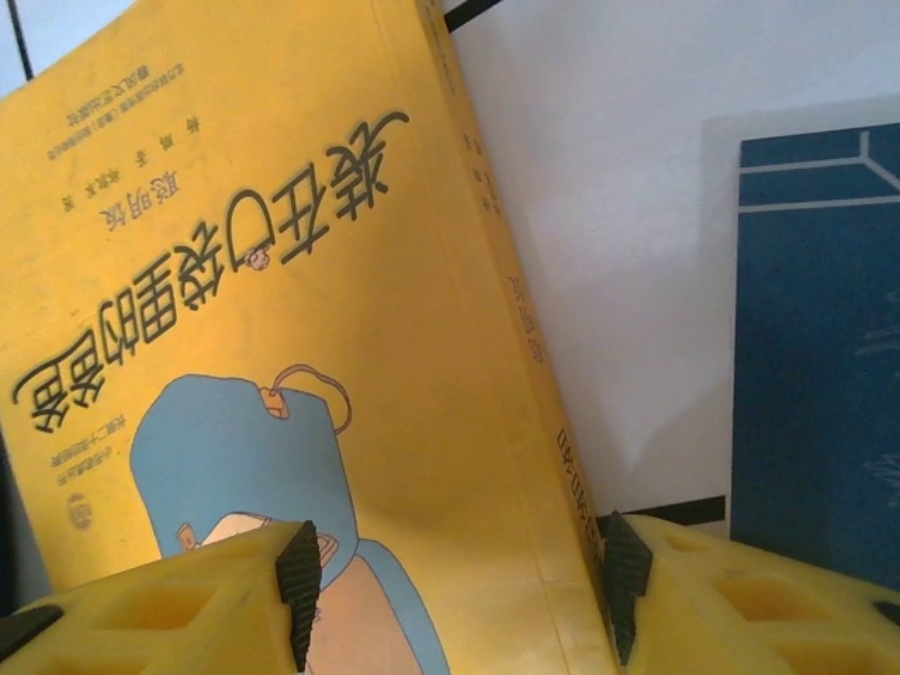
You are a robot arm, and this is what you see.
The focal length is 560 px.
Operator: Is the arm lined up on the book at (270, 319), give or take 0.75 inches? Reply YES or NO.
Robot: NO.
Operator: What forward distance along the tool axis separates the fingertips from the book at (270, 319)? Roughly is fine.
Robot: 3 centimeters.
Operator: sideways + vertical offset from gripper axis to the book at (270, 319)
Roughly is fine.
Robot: 4 centimeters to the left, 3 centimeters up.
